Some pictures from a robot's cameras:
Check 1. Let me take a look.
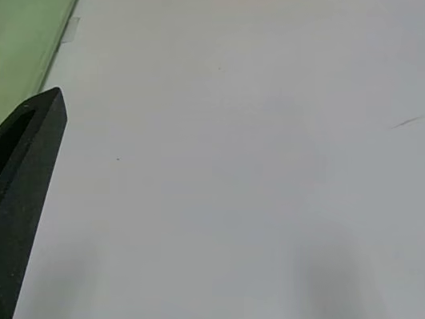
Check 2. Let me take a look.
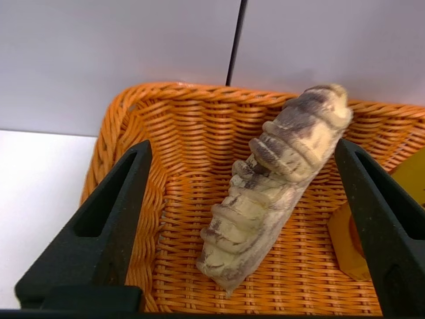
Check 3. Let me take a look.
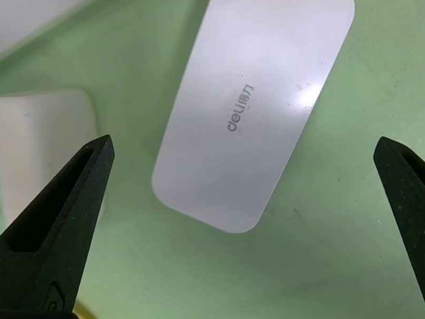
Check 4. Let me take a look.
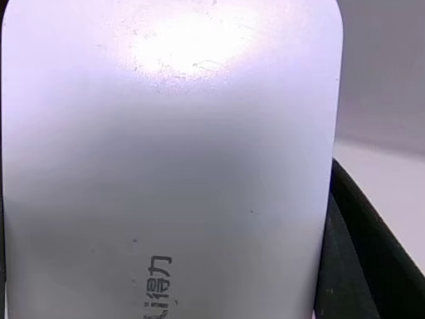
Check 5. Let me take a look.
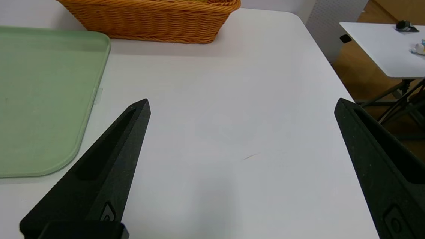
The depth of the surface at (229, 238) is 235 mm.
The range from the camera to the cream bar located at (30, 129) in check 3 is 155 mm.
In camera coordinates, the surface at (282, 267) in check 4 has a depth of 114 mm.
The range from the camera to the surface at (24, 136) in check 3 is 155 mm.
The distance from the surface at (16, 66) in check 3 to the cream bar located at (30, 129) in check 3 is 93 mm.
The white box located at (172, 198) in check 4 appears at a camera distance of 109 mm.
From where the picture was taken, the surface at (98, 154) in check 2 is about 214 mm away.
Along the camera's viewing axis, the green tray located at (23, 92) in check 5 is 329 mm out.
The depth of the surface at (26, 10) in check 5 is 470 mm.
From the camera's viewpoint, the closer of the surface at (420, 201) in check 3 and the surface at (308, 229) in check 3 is the surface at (420, 201) in check 3.
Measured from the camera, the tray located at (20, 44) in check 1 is 336 mm away.
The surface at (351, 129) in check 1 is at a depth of 262 mm.
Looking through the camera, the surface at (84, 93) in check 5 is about 340 mm away.
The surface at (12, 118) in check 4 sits 106 mm from the camera.
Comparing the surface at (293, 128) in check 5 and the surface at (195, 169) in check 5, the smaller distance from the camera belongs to the surface at (195, 169) in check 5.
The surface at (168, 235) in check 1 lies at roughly 222 mm from the camera.
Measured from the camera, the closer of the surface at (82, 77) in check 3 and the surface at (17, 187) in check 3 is the surface at (17, 187) in check 3.
